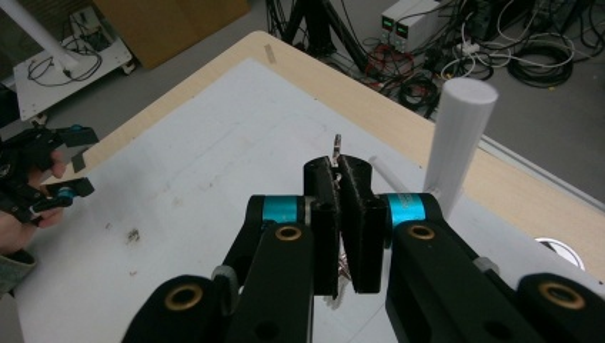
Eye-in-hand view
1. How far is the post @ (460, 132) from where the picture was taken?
5.1 in
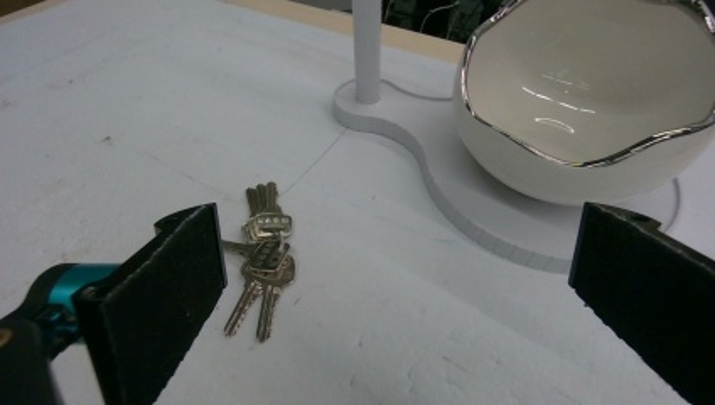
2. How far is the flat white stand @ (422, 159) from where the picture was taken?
10.5 in
